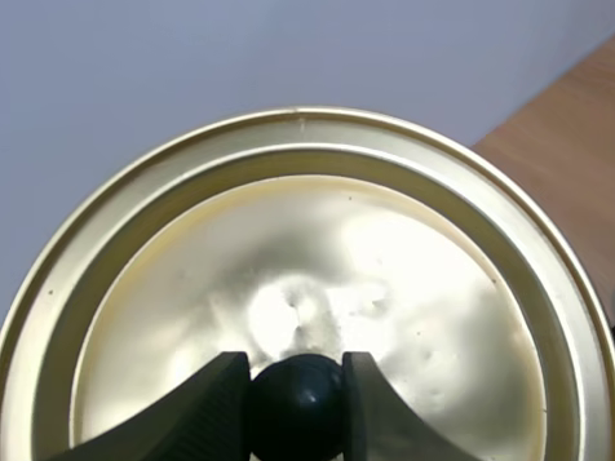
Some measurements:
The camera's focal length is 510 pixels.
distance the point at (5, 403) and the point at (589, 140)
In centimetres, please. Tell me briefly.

It's about 54.2 cm.

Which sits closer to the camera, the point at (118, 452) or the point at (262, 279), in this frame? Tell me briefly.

The point at (118, 452), by the look of it.

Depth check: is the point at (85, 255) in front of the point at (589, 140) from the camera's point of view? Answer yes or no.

Yes

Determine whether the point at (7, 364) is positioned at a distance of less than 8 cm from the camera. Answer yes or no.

No

